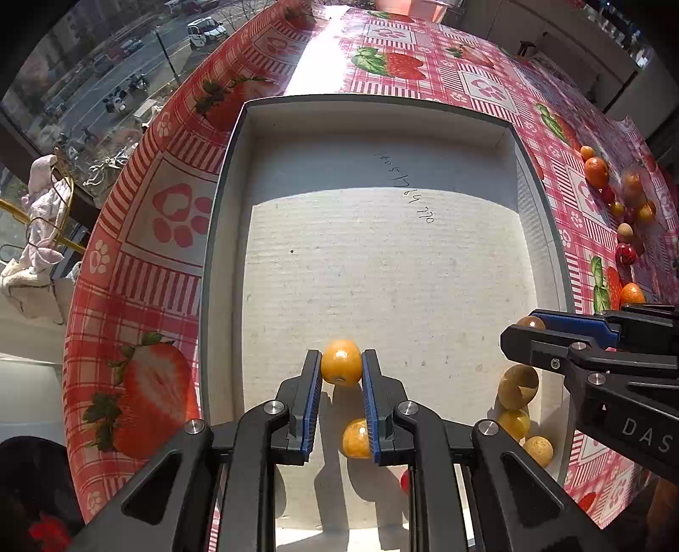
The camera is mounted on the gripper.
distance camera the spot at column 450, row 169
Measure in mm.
Approximately 167 millimetres.
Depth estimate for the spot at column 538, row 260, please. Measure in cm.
The spot at column 538, row 260 sits about 14.7 centimetres away.
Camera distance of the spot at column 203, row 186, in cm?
Roughly 15.5 centimetres.
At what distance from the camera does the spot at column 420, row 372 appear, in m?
0.136 metres, roughly.
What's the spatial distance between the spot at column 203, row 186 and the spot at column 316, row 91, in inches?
Somewhere around 5.5 inches.
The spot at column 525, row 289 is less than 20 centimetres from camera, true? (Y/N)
Y
